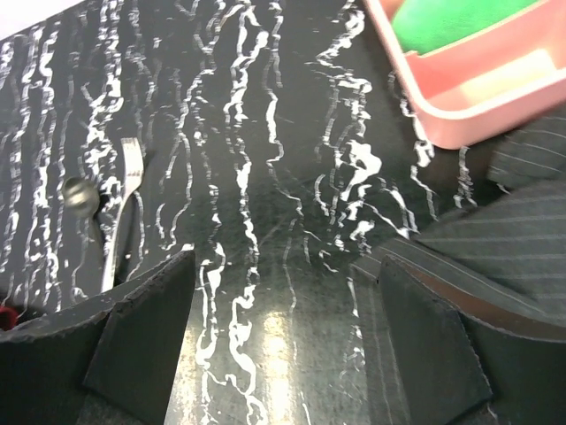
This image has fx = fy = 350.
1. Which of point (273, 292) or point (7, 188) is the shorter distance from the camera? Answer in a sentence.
Pretty sure it's point (273, 292).
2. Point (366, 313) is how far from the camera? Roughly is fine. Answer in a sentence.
It's roughly 10 in from the lens.
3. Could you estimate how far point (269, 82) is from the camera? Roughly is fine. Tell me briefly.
15 in, roughly.
